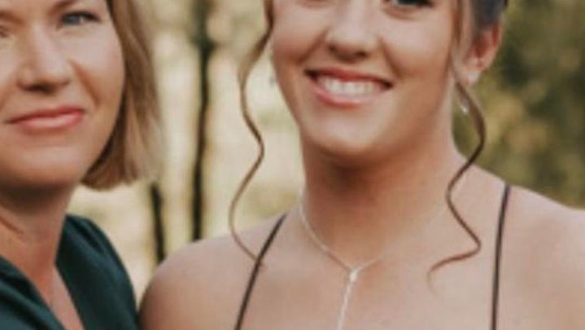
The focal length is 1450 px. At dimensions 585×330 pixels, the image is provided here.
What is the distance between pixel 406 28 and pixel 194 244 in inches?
32.7

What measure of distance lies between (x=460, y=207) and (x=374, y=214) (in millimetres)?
186

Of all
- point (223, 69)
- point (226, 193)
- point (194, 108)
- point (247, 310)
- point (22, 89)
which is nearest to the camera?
point (22, 89)

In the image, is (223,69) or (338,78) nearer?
(338,78)

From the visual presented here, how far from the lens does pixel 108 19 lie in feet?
9.58

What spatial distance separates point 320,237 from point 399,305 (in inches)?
11.0

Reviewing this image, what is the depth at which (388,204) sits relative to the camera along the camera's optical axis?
3141mm

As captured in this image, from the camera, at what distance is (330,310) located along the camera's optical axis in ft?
10.3

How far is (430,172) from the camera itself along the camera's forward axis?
312 cm

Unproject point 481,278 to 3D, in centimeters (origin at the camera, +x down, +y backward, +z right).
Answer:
(23, -299, 38)

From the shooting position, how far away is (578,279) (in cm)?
280

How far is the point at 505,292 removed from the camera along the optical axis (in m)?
2.93

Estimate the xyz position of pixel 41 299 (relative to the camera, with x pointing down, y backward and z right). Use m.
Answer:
(0.25, -2.71, -0.47)

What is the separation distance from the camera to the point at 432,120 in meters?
3.06

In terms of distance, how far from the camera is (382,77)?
2.90 m

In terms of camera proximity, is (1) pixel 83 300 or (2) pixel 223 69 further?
(2) pixel 223 69

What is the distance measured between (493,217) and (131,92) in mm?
842

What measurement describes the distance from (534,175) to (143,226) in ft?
11.7

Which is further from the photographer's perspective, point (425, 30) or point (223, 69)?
point (223, 69)

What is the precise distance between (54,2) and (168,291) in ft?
2.90

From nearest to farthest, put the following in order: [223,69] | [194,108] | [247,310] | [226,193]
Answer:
[247,310], [194,108], [223,69], [226,193]

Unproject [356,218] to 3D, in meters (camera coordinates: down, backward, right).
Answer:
(0.12, -3.18, 0.14)

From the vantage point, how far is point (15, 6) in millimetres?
2655
